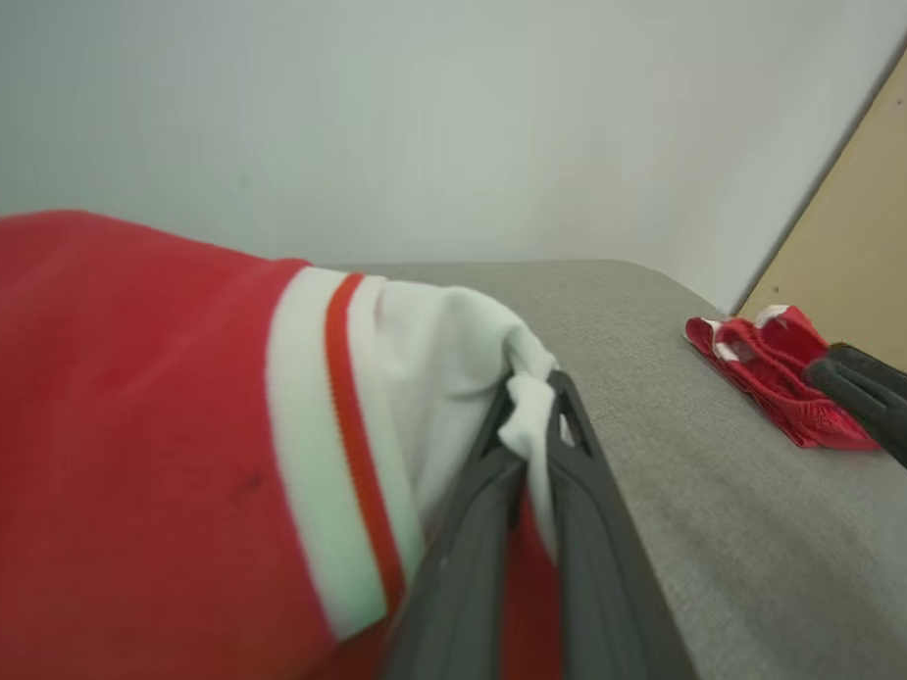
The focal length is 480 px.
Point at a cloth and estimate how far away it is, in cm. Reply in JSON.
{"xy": [760, 351], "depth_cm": 33.8}
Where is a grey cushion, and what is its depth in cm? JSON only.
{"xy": [826, 574], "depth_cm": 21.7}
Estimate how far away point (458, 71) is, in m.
0.420
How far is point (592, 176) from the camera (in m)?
0.610
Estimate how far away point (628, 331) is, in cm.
35.3
